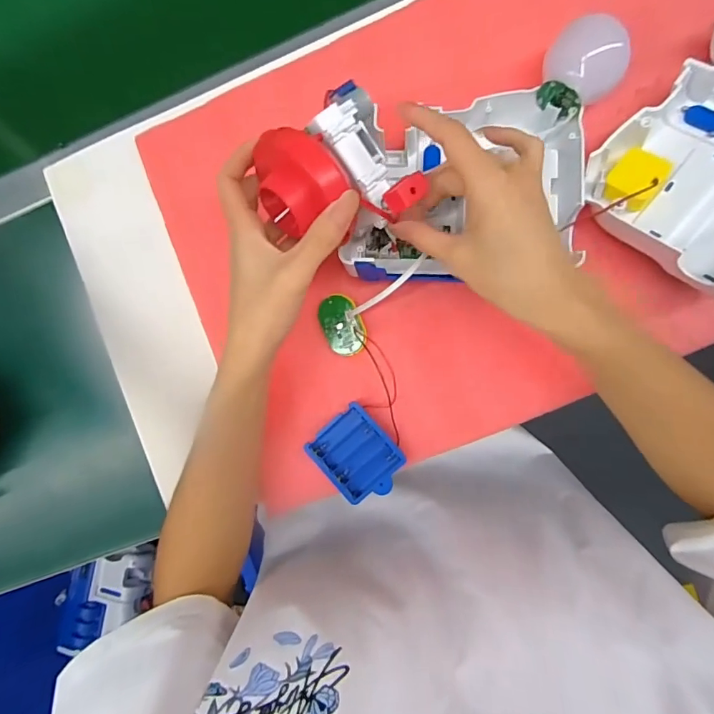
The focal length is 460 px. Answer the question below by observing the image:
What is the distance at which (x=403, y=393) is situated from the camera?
415 mm

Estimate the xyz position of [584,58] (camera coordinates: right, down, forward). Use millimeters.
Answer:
(165, -217, 335)

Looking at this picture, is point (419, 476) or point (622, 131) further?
point (419, 476)

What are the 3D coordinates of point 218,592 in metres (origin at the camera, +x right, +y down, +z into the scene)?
(-0.114, 0.193, 0.380)

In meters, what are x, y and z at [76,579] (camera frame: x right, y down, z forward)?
(-0.492, 0.390, 0.812)

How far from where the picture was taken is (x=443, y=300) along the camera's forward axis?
1.344 ft

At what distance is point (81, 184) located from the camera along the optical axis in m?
0.442

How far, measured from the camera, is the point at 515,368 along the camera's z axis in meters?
0.402

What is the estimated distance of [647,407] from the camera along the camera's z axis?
312 mm

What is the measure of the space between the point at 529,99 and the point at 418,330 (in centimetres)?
20.4

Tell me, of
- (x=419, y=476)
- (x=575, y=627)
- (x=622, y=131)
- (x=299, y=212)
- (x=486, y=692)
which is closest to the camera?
(x=486, y=692)

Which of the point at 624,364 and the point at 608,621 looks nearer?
the point at 608,621

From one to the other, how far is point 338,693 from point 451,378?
250mm

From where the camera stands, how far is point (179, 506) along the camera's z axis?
0.367 meters

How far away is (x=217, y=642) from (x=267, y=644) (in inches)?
1.84

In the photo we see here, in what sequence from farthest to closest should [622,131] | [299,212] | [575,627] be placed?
[622,131]
[299,212]
[575,627]

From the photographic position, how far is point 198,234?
0.442m

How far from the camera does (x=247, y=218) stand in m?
0.311

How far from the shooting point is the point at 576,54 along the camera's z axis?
13.40 inches

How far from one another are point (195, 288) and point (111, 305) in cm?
8.8

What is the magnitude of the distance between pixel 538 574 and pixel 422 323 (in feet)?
0.700

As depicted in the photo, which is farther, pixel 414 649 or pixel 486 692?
pixel 414 649

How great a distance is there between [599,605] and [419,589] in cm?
11.0
